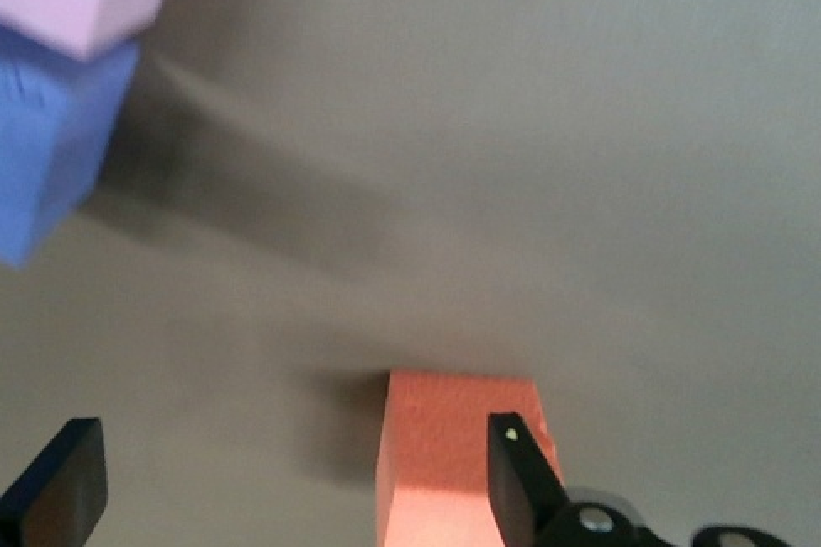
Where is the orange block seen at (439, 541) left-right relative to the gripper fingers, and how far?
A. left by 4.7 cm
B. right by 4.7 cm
B
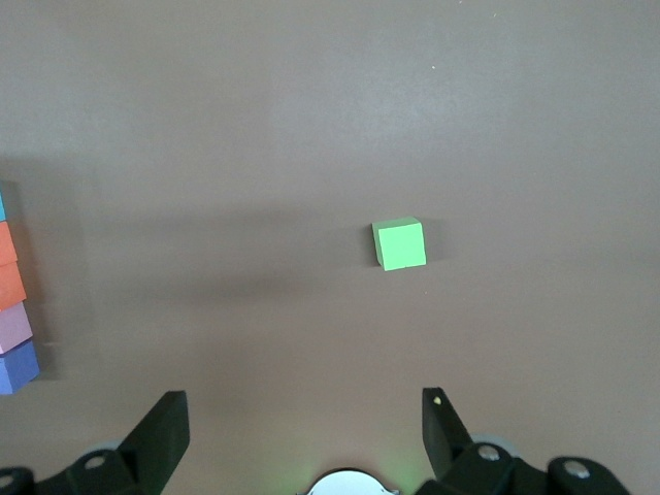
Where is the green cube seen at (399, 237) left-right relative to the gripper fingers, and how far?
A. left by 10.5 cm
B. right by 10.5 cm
B
